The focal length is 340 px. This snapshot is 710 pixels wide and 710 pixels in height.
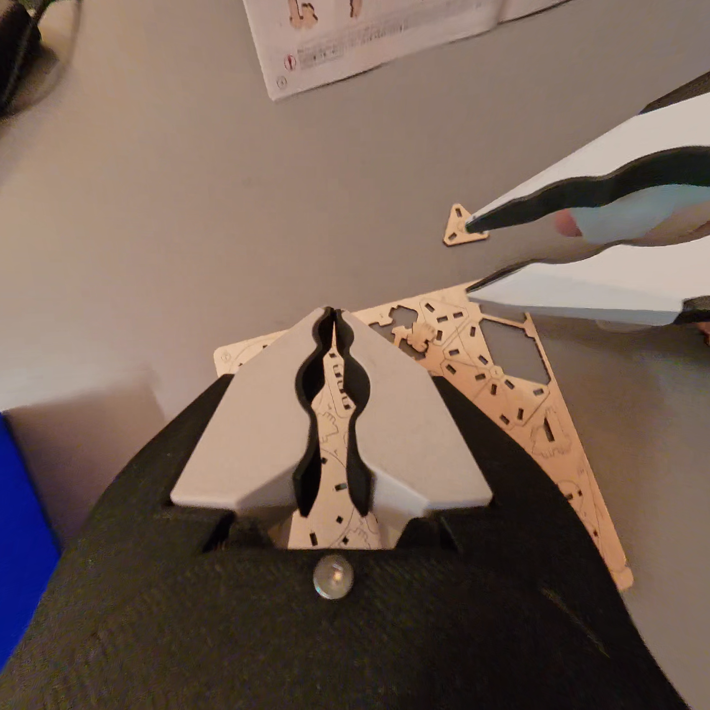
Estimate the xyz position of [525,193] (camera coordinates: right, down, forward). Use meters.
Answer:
(0.066, -0.063, 0.132)

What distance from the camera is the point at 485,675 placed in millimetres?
43

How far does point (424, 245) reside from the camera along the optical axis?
0.698 feet

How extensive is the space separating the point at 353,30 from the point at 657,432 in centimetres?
30.8

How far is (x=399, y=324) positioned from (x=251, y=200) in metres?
0.12

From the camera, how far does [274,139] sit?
21.4cm

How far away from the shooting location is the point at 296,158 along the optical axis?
214 mm

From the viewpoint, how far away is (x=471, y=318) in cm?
20.6

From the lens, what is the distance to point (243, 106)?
0.708 ft

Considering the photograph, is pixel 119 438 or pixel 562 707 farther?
pixel 119 438

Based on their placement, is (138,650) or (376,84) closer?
(138,650)

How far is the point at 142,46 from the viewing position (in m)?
0.21

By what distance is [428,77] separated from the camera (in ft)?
0.76

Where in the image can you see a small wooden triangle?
(458, 232)

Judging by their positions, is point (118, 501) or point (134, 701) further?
point (118, 501)

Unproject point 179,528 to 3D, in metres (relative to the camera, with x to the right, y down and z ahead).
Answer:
(-0.031, 0.031, 0.060)

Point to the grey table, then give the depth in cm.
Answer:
(242,206), 20.5 cm

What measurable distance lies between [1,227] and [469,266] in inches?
11.10
